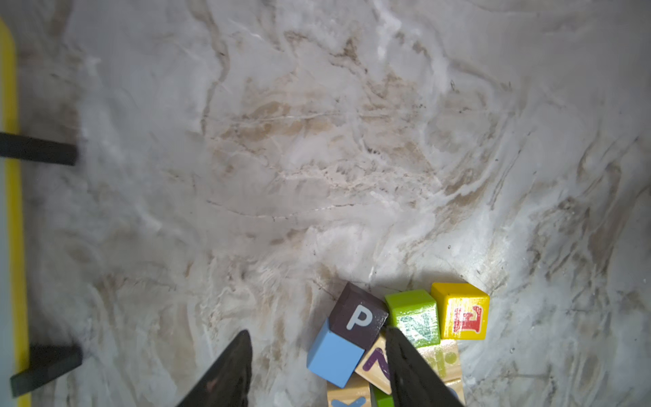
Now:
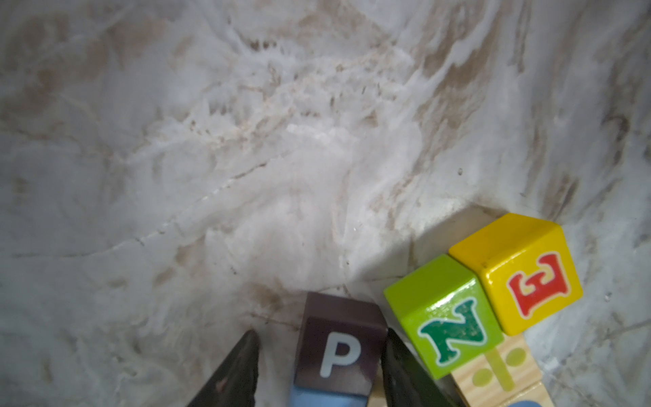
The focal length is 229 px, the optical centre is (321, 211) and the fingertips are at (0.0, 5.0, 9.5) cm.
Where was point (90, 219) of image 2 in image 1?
[254, 198]
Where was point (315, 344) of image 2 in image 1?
[348, 308]
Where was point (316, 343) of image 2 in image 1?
[349, 307]
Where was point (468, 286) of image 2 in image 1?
[431, 305]
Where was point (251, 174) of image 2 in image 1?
[344, 207]
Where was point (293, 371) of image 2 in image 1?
[326, 323]
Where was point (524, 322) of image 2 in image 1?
[453, 334]
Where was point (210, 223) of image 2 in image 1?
[313, 223]
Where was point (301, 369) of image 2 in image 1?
[336, 319]
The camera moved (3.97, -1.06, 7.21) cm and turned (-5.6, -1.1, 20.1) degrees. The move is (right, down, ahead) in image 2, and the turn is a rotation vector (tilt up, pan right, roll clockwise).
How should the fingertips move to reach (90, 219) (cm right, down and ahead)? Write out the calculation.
In image 1: (254, 198)
Lens distortion: small
Corrected for the turn = (254, 198) rotated by (5.6, 1.1, -20.1) degrees = (254, 199)
Shift in x = 254 - 90 = 164 px
Pixels from centre = 254 - 321 = -67 px
Depth = (focal length · move right - pixels from centre · move ahead) / shift = (229 · 3.97 - (-67) · 7.21) / 164 = (909.13 - (-483.07)) / 164 = 1392.2 / 164 = 8.5 cm
Right of the camera = (x - centre x) · depth / focal length = (90 - 321) · 8.5 / 229 = -8.6 cm
Down from the camera = (y - centre y) · depth / focal length = (219 - 211) · 8.5 / 229 = 0.3 cm
Offset = (right, down, depth) - fingertips = (-8.6, 0.3, 8.5) - (0.0, 5.0, 9.5) = (-8.6, -4.7, -1.0) cm
Would closing now pinch that exact spot? no
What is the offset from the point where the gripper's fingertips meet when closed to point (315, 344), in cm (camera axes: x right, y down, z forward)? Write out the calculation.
In image 1: (348, 308)
Lens distortion: small
Corrected for the turn = (348, 308) rotated by (5.6, 1.1, -20.1) degrees = (378, 268)
Shift in y = 268 - 344 = -76 px
Pixels from centre = 268 - 211 = 57 px
Depth = (focal length · move down - pixels from centre · move ahead) / shift = (229 · (-1.06) - 57 · 7.21) / (-76) = (-242.74 - 410.97) / (-76) = -653.71 / (-76) = 8.6 cm
Right of the camera ≈ -0.2 cm
Down from the camera ≈ 4.7 cm
Offset = (right, down, depth) - fingertips = (-0.2, 4.7, 8.6) - (0.0, 5.0, 9.5) = (-0.2, -0.3, -0.9) cm
Would closing now pinch that exact spot? yes
